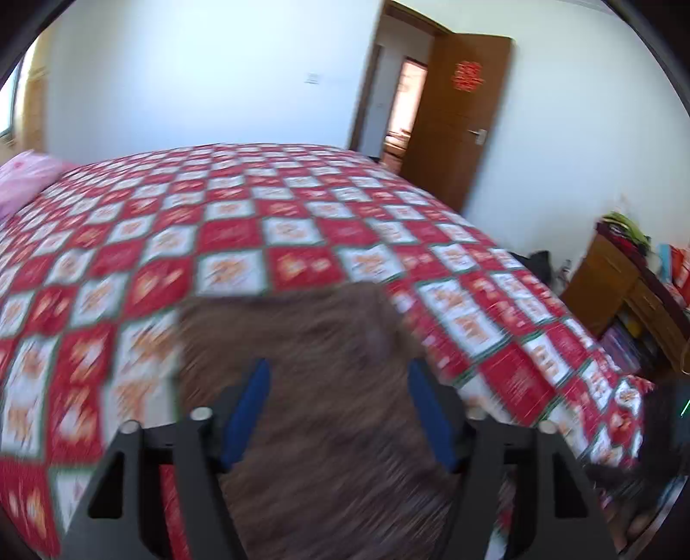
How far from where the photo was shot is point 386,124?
3.57m

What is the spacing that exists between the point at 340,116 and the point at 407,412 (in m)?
2.33

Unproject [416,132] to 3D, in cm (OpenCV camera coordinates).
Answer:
(83.5, -170.2, 232.9)

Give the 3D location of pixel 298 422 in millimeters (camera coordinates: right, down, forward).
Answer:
(-29, 96, 180)

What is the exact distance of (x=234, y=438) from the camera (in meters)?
0.07

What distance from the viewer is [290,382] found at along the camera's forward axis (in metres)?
0.20

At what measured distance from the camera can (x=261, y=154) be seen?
0.85 m

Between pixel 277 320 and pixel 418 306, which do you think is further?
pixel 418 306

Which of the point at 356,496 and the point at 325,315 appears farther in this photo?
the point at 325,315

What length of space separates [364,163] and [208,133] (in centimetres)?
140.8

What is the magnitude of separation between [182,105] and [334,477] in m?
2.17

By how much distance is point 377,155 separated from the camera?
12.783 ft

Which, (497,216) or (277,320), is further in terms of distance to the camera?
(497,216)

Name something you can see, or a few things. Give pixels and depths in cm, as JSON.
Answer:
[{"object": "open wooden door", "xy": [453, 116], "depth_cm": 184.5}]

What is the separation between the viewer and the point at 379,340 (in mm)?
249

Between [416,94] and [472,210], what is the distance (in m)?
2.64

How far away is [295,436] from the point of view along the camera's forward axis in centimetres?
17.1

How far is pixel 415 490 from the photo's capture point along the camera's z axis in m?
0.15
